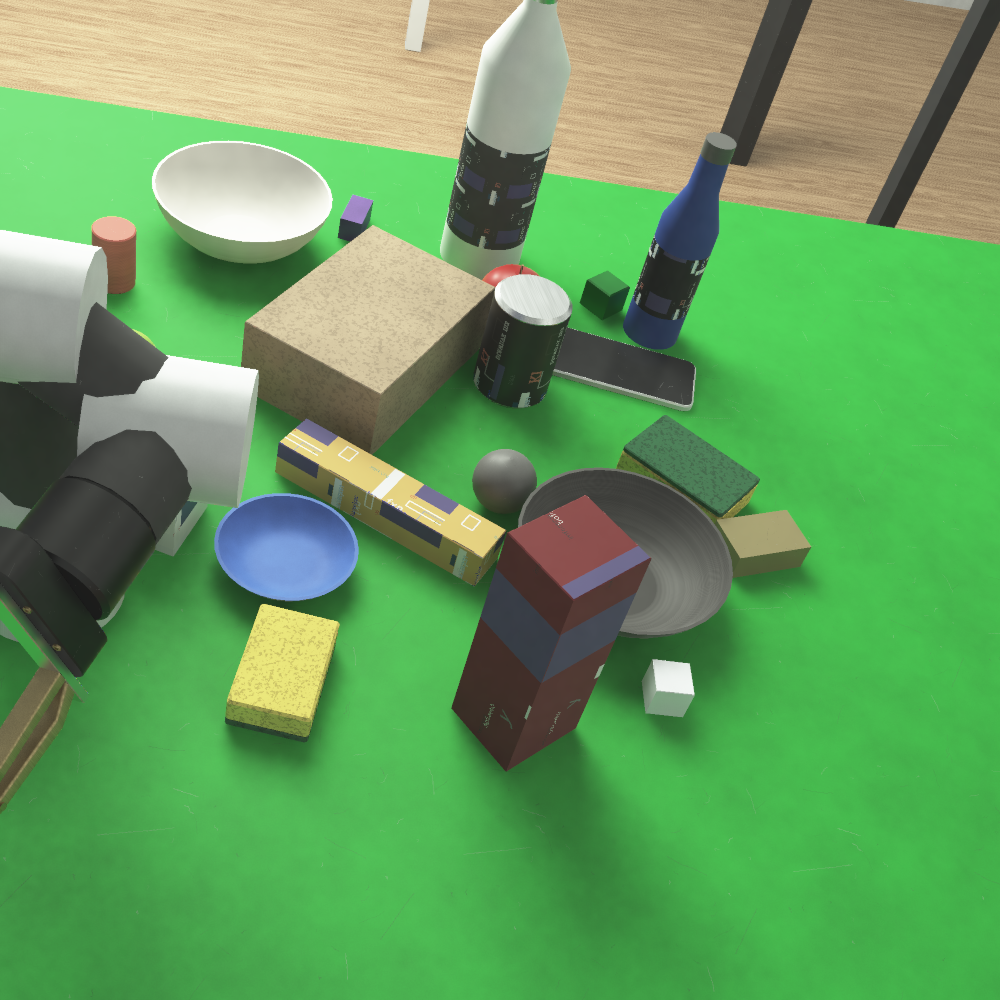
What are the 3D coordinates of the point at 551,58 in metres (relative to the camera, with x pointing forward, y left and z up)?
(1.201, -0.049, 0.416)

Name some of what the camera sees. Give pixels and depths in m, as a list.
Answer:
- bottle (680, 251): 1.256 m

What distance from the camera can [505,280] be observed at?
1.181m

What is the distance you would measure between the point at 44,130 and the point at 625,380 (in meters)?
0.689

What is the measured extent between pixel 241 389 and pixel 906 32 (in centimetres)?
369.0

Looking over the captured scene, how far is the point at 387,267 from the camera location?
1.211 m

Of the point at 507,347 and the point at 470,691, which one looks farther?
the point at 507,347

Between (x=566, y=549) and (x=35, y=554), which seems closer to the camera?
(x=35, y=554)

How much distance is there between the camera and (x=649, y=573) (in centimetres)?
110.7

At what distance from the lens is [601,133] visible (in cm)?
303.2

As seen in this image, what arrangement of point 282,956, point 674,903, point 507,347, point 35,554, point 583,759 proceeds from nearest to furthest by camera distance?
point 35,554 < point 282,956 < point 674,903 < point 583,759 < point 507,347

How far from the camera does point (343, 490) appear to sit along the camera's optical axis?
1.070 meters

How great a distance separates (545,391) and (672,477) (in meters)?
0.160

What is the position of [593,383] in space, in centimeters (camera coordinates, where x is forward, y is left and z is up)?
(127.2, -9.3, 11.6)

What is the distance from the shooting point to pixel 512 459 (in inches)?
43.00

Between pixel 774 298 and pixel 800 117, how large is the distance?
2063 millimetres

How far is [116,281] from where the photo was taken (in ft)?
3.965

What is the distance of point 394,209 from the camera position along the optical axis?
1.421 metres
